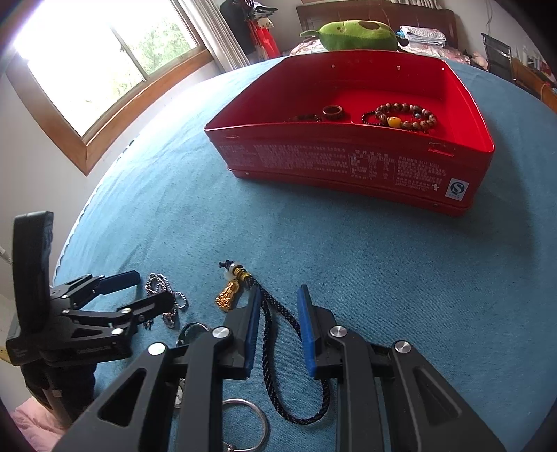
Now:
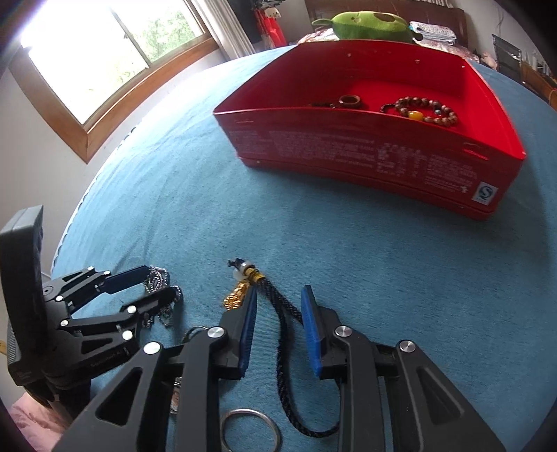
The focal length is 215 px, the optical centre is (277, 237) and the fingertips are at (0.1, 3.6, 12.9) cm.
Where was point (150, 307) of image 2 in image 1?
[146, 309]
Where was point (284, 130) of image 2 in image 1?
[267, 143]
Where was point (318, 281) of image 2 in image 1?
[299, 278]
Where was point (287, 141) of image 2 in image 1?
[270, 154]
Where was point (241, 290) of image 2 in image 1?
[230, 288]
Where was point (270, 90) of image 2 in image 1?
[259, 104]
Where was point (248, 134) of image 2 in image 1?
[236, 148]
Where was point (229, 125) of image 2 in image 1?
[218, 141]
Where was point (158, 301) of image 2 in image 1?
[154, 304]
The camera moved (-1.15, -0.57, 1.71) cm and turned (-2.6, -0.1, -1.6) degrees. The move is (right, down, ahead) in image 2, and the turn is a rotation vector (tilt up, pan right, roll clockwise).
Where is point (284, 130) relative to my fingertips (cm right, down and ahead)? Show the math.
Same point in image 1: (267, 143)
Lens distortion: too large to triangulate
Depth by eye ≈ 14.3 cm
Right of the camera ≈ 0.5 cm
Down from the camera ≈ -7.9 cm
Offset = (right, down, depth) - fingertips = (0.5, -7.9, 14.3) - (0.1, 3.6, 12.9) = (0.4, -11.5, 1.4) cm
If I closed now, would that point be between the fingertips? no
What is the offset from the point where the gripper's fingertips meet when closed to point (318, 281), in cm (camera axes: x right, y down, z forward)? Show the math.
Same point in image 1: (299, 278)
Lens distortion: small
Without the rotation = (299, 278) rotated by (2.6, 0.1, 1.6) degrees = (298, 269)
Disparity in x = 298 - 318 = -20 px
Pixels from centre = 298 - 277 = 21 px
Depth = (focal length * move right - pixels from centre * move ahead) / disparity = (215 * (-1.15) - 21 * 1.71) / (-20) = (-247.25 - 35.91) / (-20) = -283.16 / (-20) = 14.2 cm
Right of the camera = (x - centre x) * depth / focal length = (318 - 277) * 14.2 / 215 = 2.7 cm
Down from the camera = (y - centre y) * depth / focal length = (281 - 237) * 14.2 / 215 = 2.9 cm
Offset = (right, down, depth) - fingertips = (2.7, 2.9, 14.2) - (0.1, 3.6, 12.9) = (2.6, -0.7, 1.3) cm
If I closed now, would that point be between the fingertips? maybe
